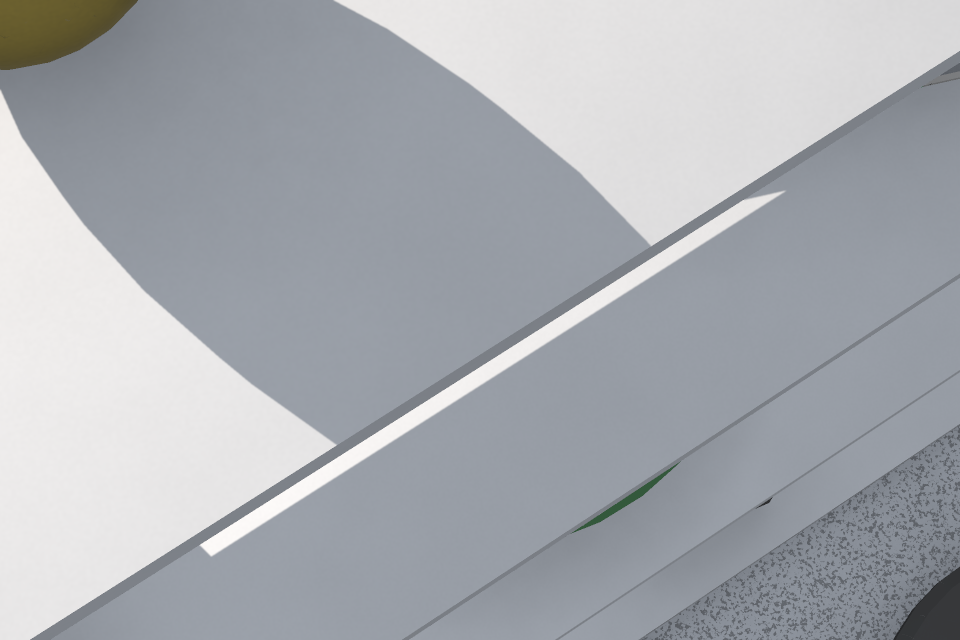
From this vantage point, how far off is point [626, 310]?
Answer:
approx. 0.449 m
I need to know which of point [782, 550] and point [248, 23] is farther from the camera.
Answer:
point [782, 550]
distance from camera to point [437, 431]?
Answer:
approx. 0.441 m
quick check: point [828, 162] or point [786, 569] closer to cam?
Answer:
point [828, 162]
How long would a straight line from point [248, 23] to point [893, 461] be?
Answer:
approx. 0.576 m
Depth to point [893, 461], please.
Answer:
approx. 0.804 m
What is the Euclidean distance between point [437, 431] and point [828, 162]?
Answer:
approx. 0.112 m
